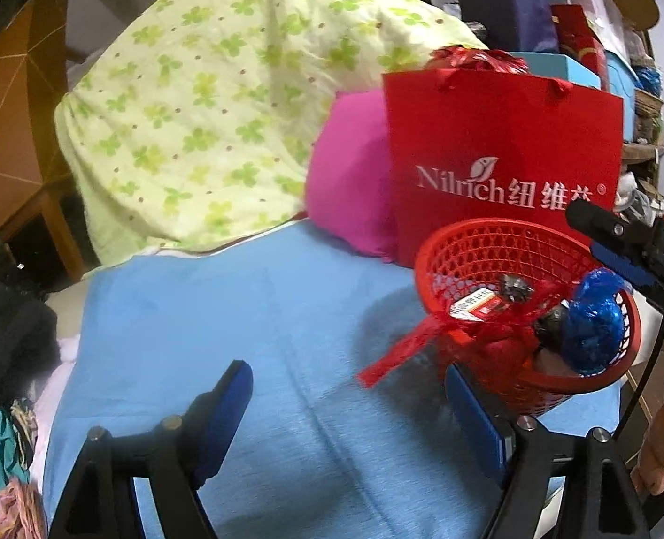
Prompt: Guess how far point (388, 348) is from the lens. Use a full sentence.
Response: Looking through the camera, point (388, 348) is about 0.356 m away.

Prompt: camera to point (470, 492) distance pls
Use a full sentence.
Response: Point (470, 492) sits 0.179 m from the camera.

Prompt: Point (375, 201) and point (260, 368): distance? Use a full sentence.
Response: Measured in 3D, the distance from point (375, 201) to point (260, 368) is 0.345 m.

